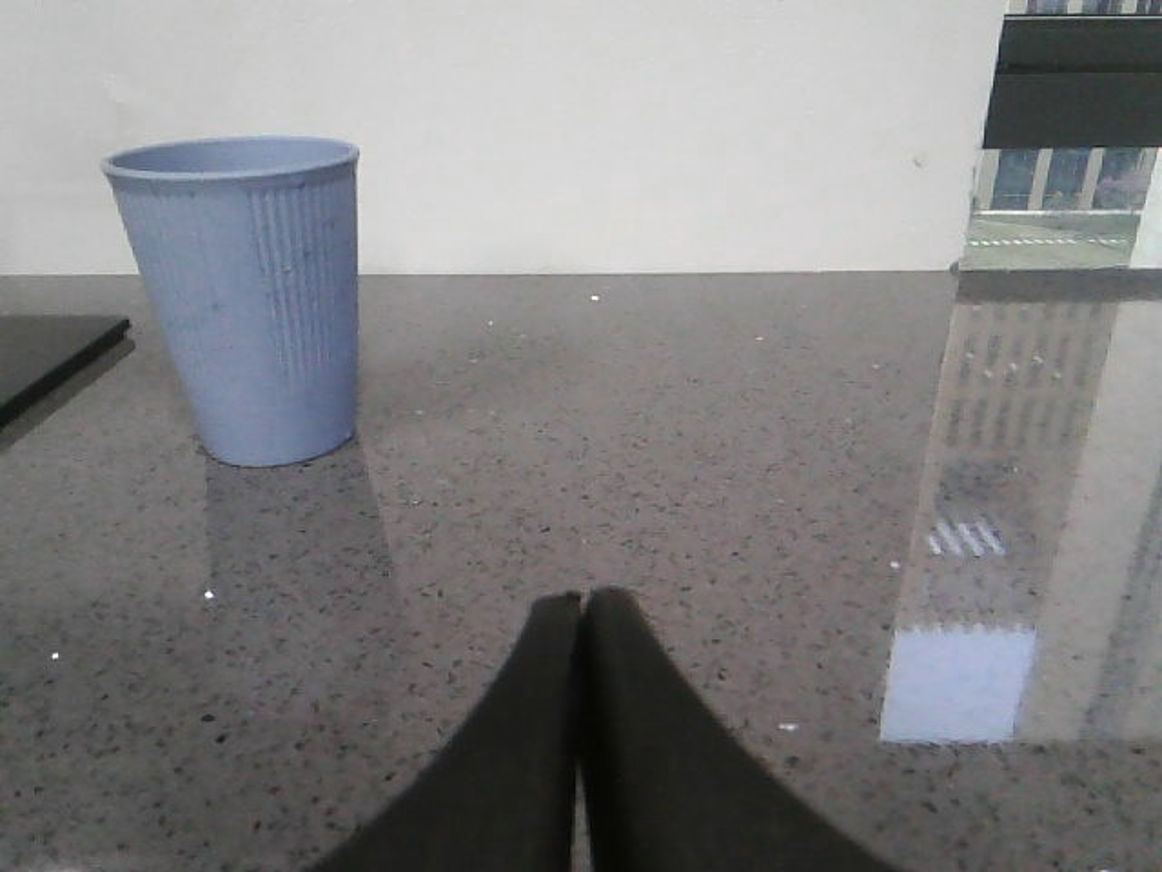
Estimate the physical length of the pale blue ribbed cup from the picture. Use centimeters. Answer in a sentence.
The longest side of the pale blue ribbed cup is approximately 12.4 centimetres.
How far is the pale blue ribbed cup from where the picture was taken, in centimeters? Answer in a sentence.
The camera sees the pale blue ribbed cup at a depth of 29.4 centimetres.
